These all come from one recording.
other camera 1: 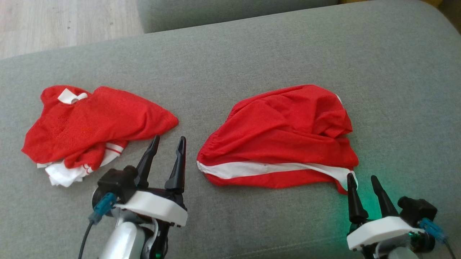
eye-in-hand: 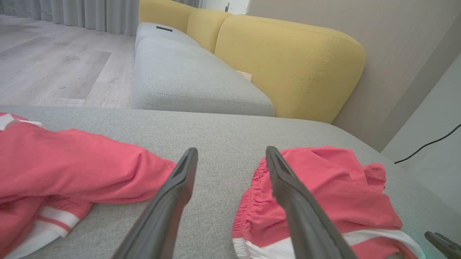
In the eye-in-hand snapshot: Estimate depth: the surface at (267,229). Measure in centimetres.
around 16.9 cm
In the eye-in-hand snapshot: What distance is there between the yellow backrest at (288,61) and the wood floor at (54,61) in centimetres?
around 178.0 cm
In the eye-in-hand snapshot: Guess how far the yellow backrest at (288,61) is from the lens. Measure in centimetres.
around 78.6 cm
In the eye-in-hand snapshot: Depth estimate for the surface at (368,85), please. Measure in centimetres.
around 77.6 cm
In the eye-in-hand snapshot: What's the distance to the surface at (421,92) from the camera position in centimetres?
around 72.6 cm
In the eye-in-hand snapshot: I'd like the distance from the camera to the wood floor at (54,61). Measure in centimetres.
around 133.6 cm
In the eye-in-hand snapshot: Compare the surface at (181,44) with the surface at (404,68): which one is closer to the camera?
the surface at (404,68)
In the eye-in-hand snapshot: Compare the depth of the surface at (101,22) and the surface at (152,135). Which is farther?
the surface at (101,22)
